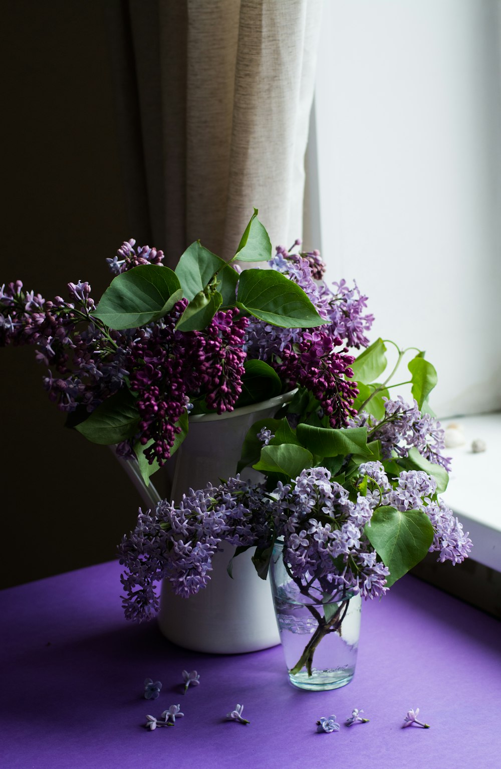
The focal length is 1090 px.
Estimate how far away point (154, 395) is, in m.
0.859
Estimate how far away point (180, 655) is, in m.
1.088
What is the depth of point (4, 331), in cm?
92.7
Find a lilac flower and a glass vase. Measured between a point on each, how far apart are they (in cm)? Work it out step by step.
Lilac flower: at (406, 431), depth ≈ 97.6 cm
Glass vase: at (314, 630), depth ≈ 97.5 cm
Offset in the image plane ≈ 19.5 cm
Depth offset = 97.6 - 97.5 = 0.1 cm
Straight-line distance = √(offset in the image plane² + depth offset²) = √(19.5² + 0.1²) = 19.5 cm
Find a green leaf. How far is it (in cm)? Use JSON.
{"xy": [276, 300], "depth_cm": 92.9}
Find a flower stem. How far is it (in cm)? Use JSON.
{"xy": [318, 638], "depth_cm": 97.5}
